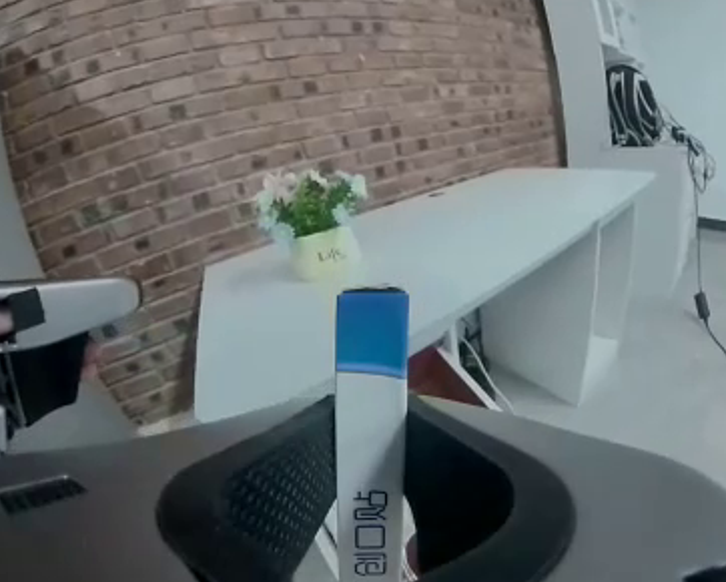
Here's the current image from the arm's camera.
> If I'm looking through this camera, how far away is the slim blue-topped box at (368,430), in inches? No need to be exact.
That's 4 inches.
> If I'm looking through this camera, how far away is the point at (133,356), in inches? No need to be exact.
That's 29 inches.
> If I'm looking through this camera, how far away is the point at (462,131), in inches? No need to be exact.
That's 39 inches.
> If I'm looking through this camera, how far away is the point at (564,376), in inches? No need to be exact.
That's 36 inches.
